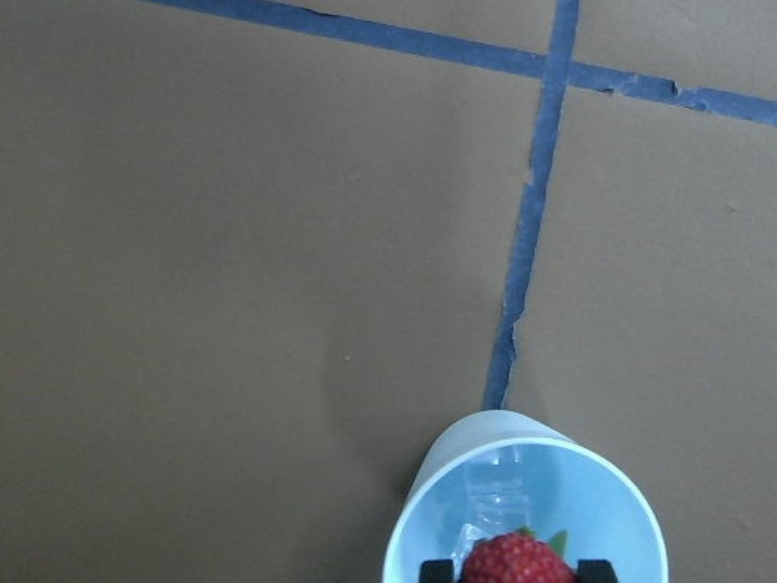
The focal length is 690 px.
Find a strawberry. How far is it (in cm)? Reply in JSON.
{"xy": [512, 557], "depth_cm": 16.3}
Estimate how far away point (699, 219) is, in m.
0.276
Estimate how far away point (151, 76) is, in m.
0.266
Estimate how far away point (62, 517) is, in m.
0.257
